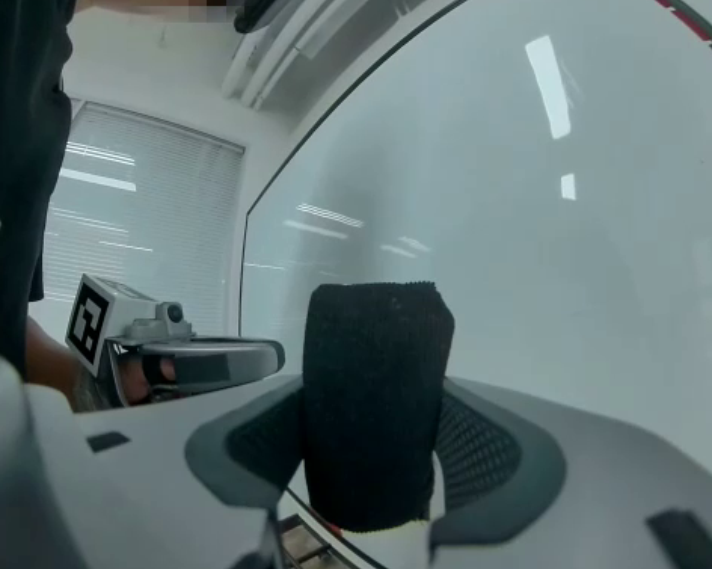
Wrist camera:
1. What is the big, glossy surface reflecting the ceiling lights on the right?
It looks like a whiteboard.
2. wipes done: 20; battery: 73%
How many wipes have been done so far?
20 wipes
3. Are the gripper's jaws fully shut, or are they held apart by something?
Held partly open around an object.
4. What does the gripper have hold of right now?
It is holding a black, ribbed, fabric-like object.
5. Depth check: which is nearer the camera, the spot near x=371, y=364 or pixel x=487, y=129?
The spot near x=371, y=364
